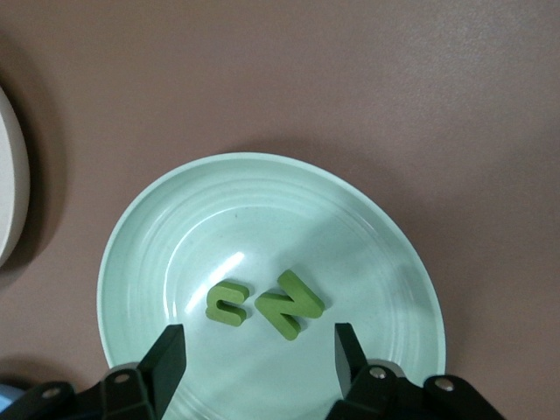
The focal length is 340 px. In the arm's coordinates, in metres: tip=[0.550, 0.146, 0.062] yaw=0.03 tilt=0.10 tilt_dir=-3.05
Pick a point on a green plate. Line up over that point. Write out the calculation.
Green plate: at (238, 218)
Going straight down, the gripper lands at: (271, 299)
Offset right in the picture ≈ -0.021 m
Offset up in the picture ≈ 0.050 m
Picture right, in the arm's axes = (cos(yaw), sin(yaw)) = (cos(0.03), sin(0.03)) = (1.000, 0.030)
Picture up, in the arm's axes = (-sin(yaw), cos(yaw)) = (-0.030, 1.000)
Move = offset right · picture right + offset up · picture up = -0.021 · (1.000, 0.030) + 0.050 · (-0.030, 1.000) = (-0.023, 0.049) m
New position = tip + move = (0.550, 0.146) + (-0.023, 0.049) = (0.527, 0.195) m
Distance to move = √((-0.023)² + 0.049²) = 0.054 m
Lined up already (within 0.02 m)? 0.054 ≥ 0.02, so no
